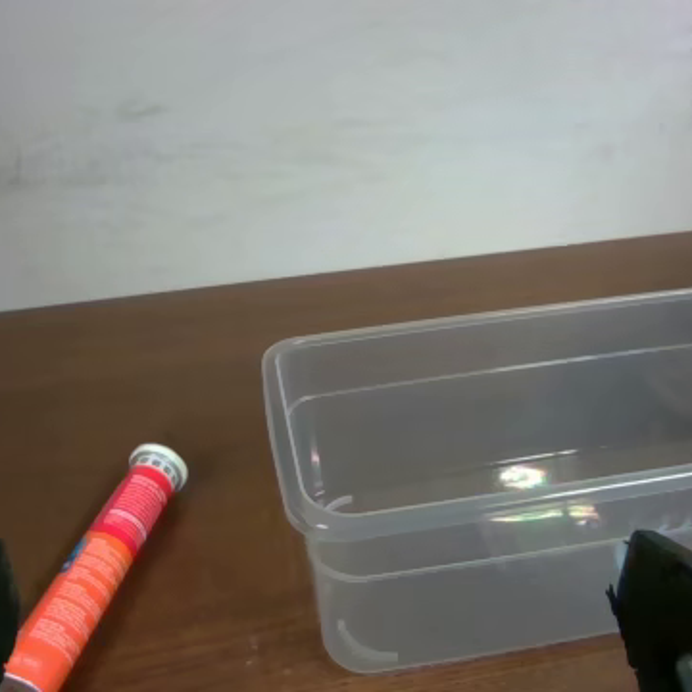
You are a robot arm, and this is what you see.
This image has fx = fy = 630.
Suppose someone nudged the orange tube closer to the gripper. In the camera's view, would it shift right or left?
right

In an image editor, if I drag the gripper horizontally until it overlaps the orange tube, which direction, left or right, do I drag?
left

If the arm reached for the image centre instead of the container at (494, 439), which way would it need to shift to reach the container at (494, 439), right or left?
right

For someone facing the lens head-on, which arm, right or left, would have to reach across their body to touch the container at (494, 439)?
right

